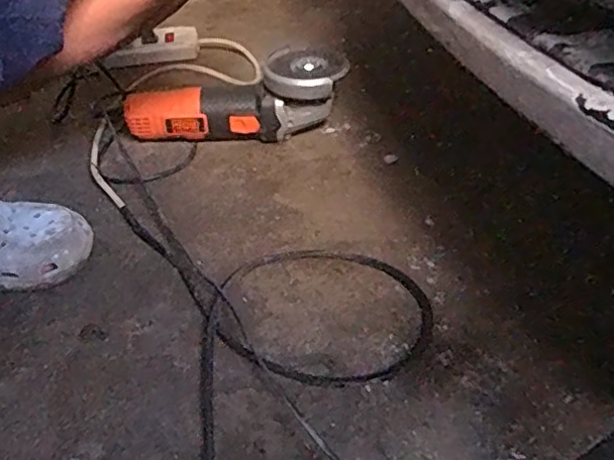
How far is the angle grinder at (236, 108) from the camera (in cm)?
78.8
